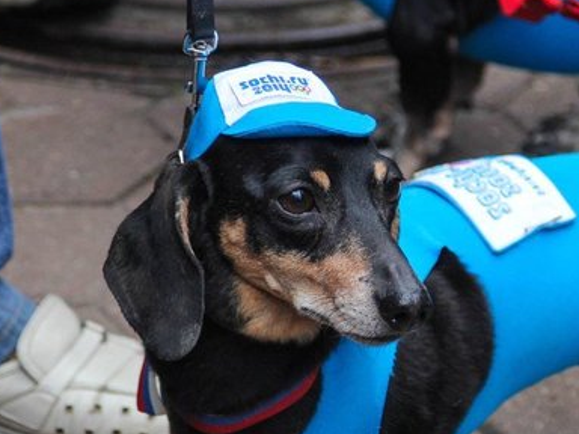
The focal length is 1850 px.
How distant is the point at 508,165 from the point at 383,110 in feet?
4.30

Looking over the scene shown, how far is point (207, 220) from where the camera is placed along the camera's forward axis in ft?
8.51

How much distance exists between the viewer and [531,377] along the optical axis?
3.02 metres

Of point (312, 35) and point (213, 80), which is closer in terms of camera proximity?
point (213, 80)

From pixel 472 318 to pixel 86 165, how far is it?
150 cm

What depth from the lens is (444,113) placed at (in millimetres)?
3966

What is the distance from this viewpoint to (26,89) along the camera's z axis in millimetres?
4424

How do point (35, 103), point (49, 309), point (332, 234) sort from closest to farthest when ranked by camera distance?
point (332, 234), point (49, 309), point (35, 103)

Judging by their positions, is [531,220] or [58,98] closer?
[531,220]

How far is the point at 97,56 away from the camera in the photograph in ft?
14.8

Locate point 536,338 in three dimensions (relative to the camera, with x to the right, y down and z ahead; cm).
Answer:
(40, 19, 295)

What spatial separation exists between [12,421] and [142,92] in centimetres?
123

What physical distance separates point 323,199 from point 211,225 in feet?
0.54

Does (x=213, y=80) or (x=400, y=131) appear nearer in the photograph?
(x=213, y=80)

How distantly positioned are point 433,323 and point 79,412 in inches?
31.7

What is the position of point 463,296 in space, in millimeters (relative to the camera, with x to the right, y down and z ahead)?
(274, 124, 2899)

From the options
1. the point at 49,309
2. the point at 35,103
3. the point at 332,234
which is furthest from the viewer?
the point at 35,103

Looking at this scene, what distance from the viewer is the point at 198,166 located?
2.58 metres

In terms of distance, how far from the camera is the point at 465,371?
2895 millimetres

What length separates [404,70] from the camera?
12.7ft

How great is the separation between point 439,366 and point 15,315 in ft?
3.15

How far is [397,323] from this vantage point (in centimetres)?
252

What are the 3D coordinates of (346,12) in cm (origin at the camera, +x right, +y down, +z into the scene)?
(14, -51, 466)
